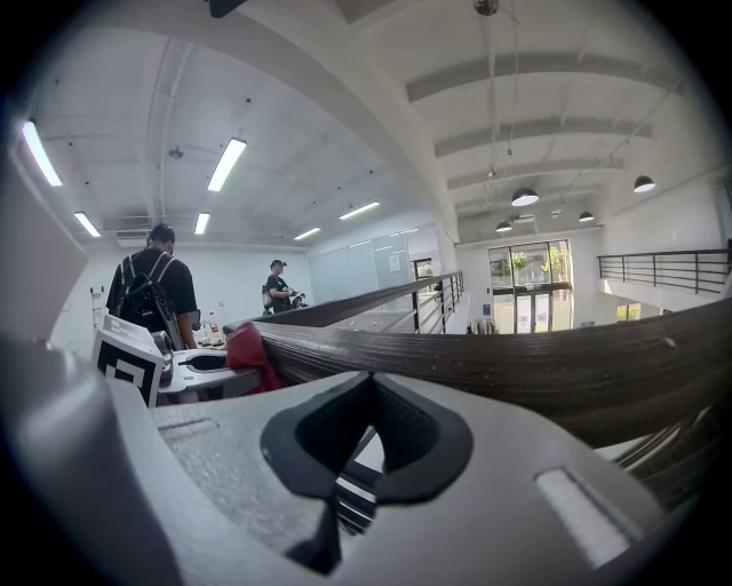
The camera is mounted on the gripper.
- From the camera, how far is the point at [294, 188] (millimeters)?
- I'd say 3846 millimeters.
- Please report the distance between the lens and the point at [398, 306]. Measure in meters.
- Looks like 4.971 meters.
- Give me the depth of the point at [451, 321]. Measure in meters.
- Roughly 3.034 meters.
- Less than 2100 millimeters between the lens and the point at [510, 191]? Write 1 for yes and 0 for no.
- 0
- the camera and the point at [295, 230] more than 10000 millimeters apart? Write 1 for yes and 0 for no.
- 0
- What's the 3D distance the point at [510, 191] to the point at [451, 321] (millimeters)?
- About 4862 millimeters, straight-line.
